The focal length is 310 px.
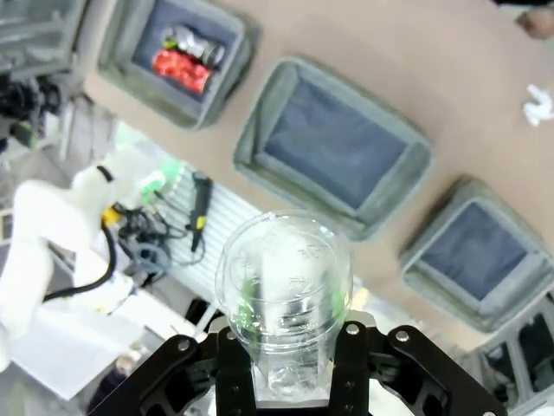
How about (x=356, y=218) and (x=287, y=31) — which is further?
(x=356, y=218)

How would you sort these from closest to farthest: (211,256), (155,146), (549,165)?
1. (549,165)
2. (155,146)
3. (211,256)

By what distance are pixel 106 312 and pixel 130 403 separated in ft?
3.942

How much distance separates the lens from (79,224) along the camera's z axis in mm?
556

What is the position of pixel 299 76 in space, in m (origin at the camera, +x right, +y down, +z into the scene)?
(0.039, -0.234, 0.503)

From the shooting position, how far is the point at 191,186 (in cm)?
83.2

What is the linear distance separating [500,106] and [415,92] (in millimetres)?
157

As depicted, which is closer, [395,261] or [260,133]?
[260,133]

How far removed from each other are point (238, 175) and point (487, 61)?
1.702 ft

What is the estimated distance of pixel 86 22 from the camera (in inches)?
58.26

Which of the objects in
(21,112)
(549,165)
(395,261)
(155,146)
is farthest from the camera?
(21,112)

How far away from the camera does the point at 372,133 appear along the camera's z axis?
51.4 centimetres

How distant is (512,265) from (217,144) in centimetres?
66.1

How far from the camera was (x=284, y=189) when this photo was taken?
1.835 feet

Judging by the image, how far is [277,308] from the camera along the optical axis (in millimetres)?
100

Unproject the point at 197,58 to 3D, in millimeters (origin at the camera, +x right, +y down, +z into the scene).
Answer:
(-140, -280, 510)

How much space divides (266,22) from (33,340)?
113.0 centimetres

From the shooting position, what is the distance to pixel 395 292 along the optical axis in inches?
25.62

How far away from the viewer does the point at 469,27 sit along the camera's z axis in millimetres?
381

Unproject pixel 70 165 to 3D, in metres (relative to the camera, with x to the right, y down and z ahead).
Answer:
(-1.553, -0.382, 2.035)

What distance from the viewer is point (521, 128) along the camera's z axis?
0.421 meters

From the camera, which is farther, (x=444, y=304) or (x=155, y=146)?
(x=155, y=146)

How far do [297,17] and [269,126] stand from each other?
203mm
